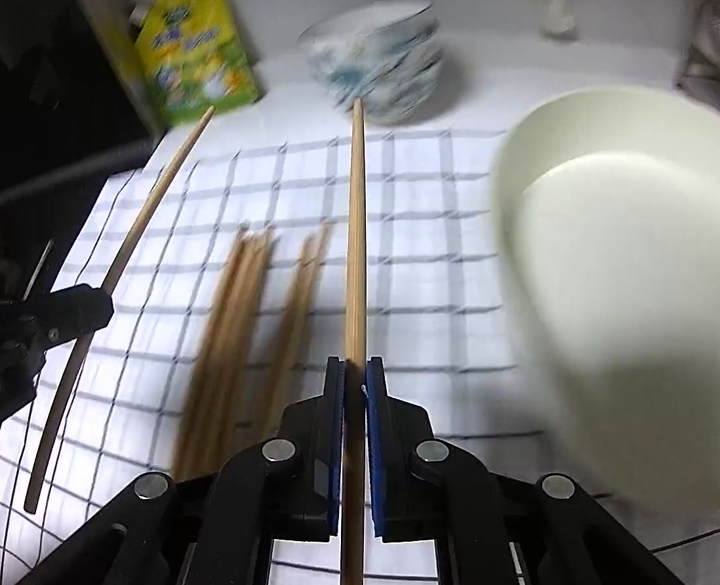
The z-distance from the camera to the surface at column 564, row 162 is 25.8 cm.
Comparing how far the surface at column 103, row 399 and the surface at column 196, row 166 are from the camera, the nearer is the surface at column 103, row 399.
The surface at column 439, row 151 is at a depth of 30.4 cm.
